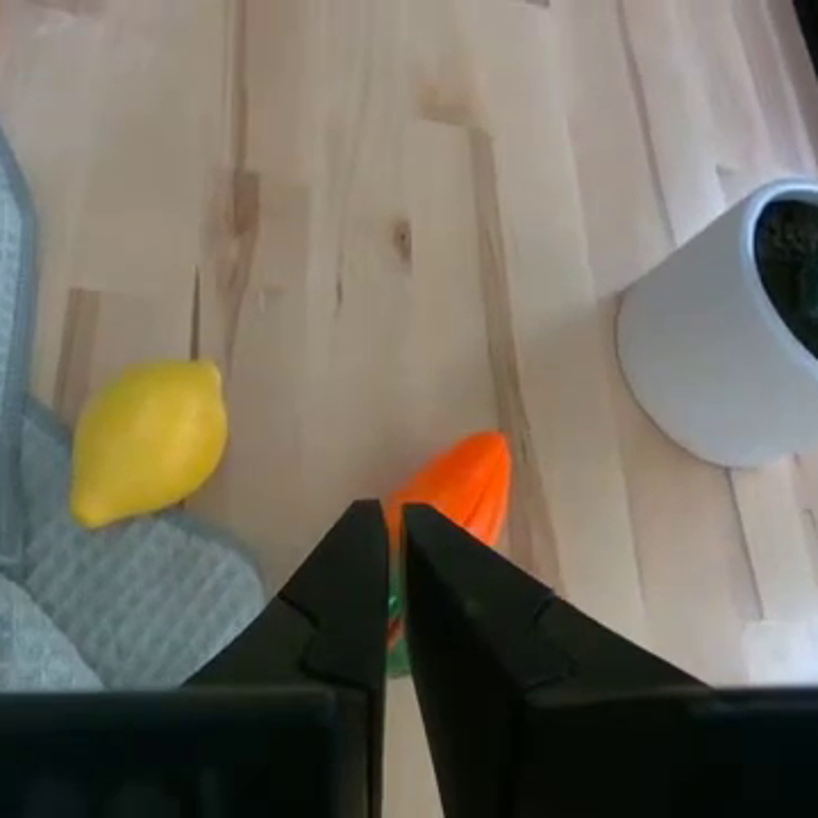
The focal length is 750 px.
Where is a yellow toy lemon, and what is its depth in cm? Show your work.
Pixel: (153, 419)
Endpoints: (73, 445), (223, 445)
Size in pixels = 223 - 73 = 150 px
Real size ≈ 4.3 cm
Depth = focal length * real size / size in pixels = 750 * 4.3 / 150 = 21.5 cm
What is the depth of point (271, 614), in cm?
7.2
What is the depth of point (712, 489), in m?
0.31
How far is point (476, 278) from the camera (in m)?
0.31
